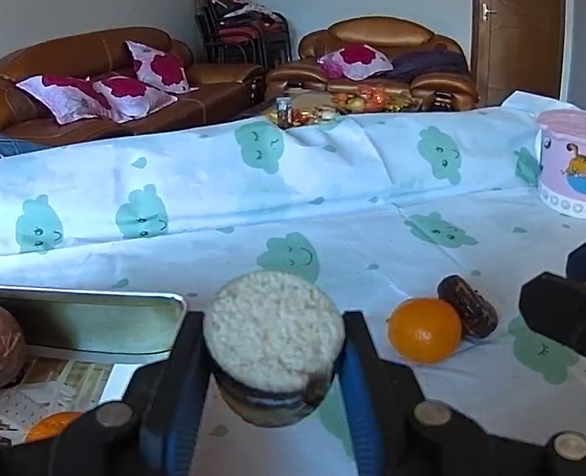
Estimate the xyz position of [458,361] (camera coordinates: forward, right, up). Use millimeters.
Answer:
(241, 91, -69)

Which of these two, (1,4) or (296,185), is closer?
(296,185)

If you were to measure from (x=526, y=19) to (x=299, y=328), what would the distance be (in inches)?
172.95

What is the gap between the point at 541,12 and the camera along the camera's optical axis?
3.395 metres

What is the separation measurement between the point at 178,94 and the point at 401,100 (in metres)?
1.406

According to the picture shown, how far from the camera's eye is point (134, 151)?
39.9cm

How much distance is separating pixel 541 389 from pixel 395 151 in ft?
0.916

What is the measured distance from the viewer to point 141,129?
2192 mm

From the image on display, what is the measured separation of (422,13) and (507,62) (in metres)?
0.875

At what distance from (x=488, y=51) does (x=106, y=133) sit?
3322 millimetres

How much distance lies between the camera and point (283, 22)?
3904mm

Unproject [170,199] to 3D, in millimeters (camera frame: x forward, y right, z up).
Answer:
(385, -102, 32)

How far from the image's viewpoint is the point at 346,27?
358.9cm

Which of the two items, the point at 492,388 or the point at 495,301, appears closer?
the point at 492,388

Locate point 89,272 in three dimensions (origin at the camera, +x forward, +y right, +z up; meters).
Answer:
(0.326, -0.151, -0.027)

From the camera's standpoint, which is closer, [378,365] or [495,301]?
[378,365]

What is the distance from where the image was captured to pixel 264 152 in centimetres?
42.0

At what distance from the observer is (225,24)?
144.08 inches

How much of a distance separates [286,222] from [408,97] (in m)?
2.097

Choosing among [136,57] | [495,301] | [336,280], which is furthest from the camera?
[136,57]

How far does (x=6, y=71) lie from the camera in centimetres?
207.0

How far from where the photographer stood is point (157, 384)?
91 mm

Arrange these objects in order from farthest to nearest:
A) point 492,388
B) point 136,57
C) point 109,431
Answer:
point 136,57 → point 492,388 → point 109,431
